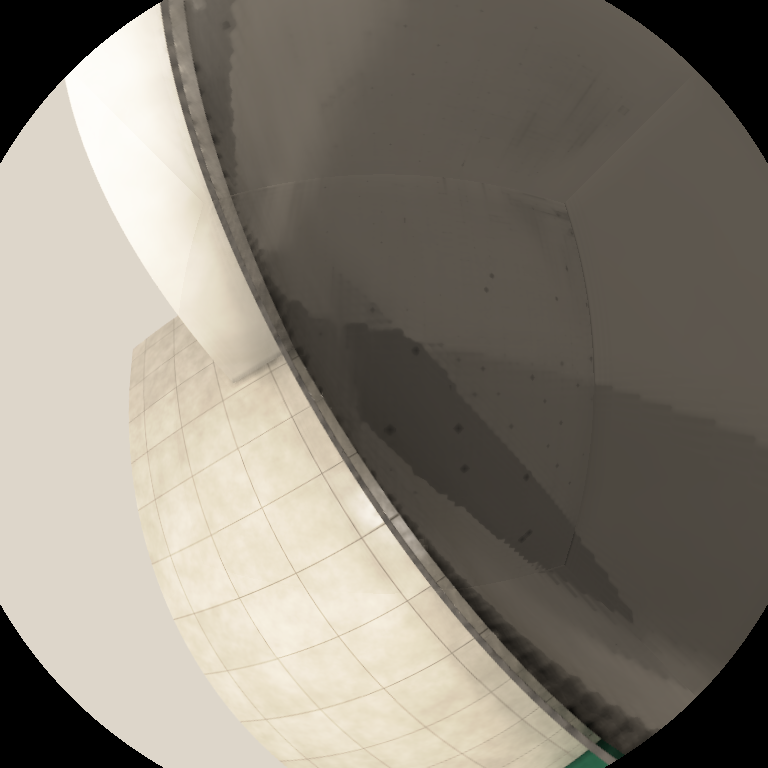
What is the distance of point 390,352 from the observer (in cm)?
14.9

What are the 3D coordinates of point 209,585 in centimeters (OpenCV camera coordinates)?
(-86.5, 99.8, 85.0)

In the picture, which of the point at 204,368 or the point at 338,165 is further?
the point at 204,368

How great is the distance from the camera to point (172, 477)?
45.07 inches

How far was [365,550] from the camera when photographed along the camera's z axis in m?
0.98

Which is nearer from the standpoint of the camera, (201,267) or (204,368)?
(201,267)

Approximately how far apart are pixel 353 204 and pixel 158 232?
113.3cm

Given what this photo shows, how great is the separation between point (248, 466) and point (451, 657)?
52.58 inches

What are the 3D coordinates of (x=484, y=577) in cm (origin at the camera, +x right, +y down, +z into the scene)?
(12.2, 23.4, 24.8)

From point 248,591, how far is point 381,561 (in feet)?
2.17

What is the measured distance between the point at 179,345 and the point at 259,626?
6.555 feet

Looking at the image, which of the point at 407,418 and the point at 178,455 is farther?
the point at 178,455

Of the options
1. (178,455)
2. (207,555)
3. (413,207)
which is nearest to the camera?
(413,207)

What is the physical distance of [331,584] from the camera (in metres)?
0.90

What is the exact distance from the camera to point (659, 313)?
2.6 centimetres

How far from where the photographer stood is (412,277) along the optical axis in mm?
89

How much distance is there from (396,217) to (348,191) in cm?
3.4

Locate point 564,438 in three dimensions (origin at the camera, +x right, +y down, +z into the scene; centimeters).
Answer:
(5.0, 1.5, 6.1)

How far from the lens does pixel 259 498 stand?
1108mm

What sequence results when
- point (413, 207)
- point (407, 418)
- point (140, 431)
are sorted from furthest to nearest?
point (140, 431), point (407, 418), point (413, 207)

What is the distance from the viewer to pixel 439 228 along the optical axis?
63 mm

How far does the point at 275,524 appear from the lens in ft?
3.42

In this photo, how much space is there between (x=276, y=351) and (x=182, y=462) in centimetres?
89.2
